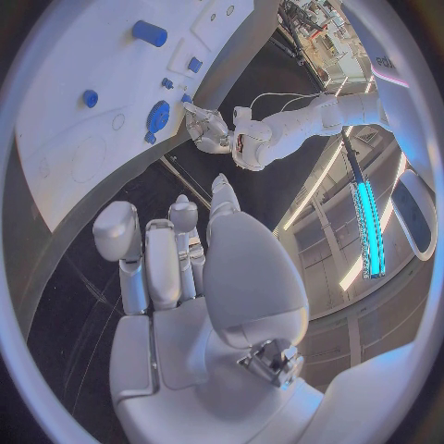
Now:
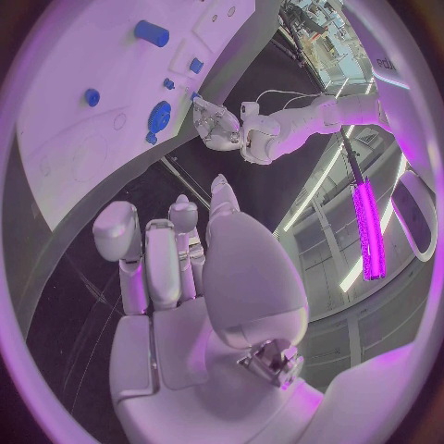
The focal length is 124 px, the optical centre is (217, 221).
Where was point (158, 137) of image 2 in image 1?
[157, 136]
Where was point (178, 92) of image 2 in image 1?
[176, 92]
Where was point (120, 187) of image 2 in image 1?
[120, 187]
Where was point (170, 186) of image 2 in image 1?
[170, 185]
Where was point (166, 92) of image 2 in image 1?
[165, 92]
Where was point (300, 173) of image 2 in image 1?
[299, 172]
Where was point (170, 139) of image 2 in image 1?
[169, 138]
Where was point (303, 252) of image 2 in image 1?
[303, 251]
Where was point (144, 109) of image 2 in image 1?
[143, 109]
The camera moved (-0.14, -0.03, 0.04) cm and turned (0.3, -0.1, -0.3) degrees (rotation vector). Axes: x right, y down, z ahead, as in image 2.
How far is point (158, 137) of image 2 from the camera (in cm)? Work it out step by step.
Match in image 1: (157, 136)
Lens distortion: too large to triangulate
Depth by eye ≈ 28.3 cm
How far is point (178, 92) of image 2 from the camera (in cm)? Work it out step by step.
Match in image 1: (176, 92)
Lens distortion: too large to triangulate
Depth by eye ≈ 21.8 cm
